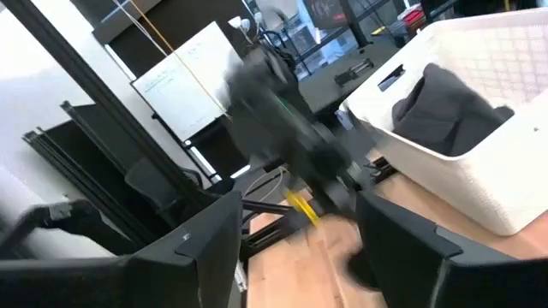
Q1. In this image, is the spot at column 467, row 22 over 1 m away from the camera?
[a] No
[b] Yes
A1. [a]

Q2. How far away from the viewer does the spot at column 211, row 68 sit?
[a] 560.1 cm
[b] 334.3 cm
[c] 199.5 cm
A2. [b]

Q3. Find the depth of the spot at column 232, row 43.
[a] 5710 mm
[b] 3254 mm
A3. [b]

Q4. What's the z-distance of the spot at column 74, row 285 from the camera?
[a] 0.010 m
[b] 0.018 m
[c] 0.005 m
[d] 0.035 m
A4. [d]

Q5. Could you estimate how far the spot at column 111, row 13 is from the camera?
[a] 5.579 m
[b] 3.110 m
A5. [b]

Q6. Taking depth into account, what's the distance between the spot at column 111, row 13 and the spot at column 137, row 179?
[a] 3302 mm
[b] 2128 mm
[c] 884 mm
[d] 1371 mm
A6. [b]

